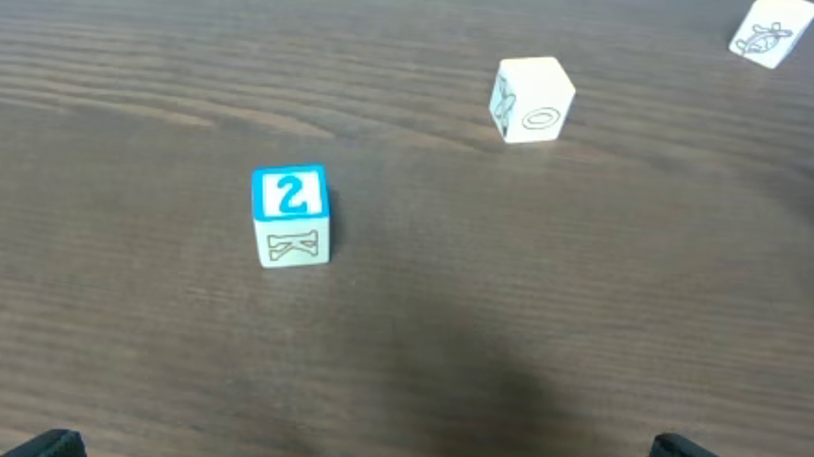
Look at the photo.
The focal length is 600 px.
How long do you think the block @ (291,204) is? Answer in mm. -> Approx. 41 mm.
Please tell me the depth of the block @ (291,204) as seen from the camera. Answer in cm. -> Approx. 23.7 cm.
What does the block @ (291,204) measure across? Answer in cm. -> Approx. 2.9 cm.
